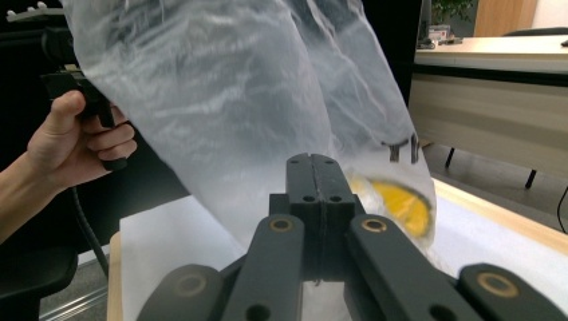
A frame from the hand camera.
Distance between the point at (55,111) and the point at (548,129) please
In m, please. about 1.683 m
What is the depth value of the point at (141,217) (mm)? about 560 mm
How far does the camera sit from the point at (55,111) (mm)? about 260 mm
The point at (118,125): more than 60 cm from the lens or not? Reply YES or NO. NO
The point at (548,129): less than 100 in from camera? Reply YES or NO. YES
